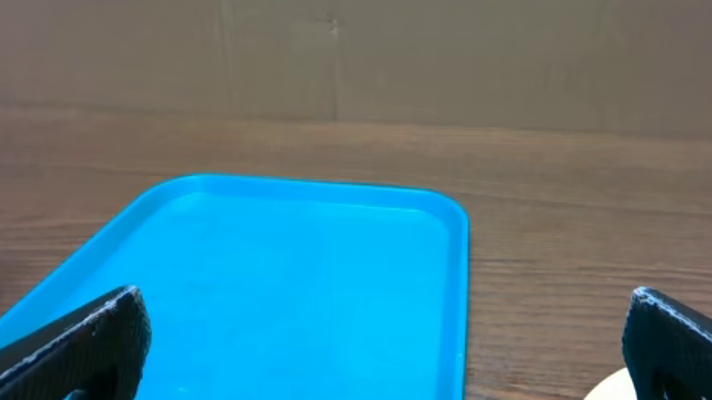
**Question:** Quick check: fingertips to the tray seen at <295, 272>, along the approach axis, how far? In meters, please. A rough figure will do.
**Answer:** 0.23 m

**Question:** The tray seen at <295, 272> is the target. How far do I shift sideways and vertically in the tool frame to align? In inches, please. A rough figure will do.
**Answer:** 3 in left / 7 in down

